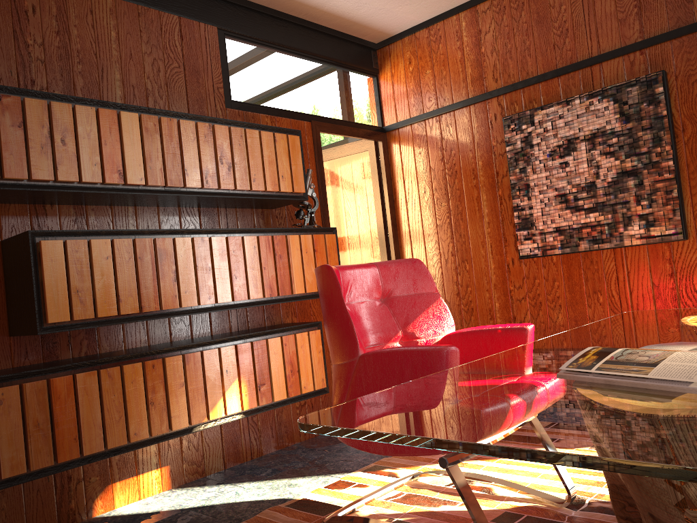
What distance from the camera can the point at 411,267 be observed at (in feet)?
8.25

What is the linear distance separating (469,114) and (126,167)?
226cm

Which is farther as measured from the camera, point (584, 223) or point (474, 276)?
point (474, 276)

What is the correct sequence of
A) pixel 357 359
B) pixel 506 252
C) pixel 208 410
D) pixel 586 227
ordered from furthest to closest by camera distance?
pixel 506 252
pixel 586 227
pixel 208 410
pixel 357 359

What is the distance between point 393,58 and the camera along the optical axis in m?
4.29

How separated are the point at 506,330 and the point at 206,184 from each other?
151 cm

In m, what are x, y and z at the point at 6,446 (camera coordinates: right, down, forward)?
(-1.19, 0.64, 2.10)

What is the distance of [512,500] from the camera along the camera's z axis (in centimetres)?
224

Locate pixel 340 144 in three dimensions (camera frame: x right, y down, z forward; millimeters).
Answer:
(-60, -904, 4647)

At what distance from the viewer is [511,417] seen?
966mm

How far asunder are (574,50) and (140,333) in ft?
9.15

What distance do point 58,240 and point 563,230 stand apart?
8.52 ft

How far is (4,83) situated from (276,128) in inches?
49.5

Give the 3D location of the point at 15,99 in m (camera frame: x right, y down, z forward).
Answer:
(-1.23, -0.60, 2.24)

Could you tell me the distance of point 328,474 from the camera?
2828 millimetres

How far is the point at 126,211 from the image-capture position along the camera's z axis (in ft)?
9.36

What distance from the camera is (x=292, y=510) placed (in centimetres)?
241

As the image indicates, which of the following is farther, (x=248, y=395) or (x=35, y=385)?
(x=248, y=395)

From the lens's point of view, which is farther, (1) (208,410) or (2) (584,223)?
(2) (584,223)

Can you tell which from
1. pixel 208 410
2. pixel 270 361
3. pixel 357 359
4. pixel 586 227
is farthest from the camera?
pixel 586 227

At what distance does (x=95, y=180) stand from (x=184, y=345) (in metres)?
0.79

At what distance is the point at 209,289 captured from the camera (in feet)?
9.08

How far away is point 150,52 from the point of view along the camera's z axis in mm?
3035
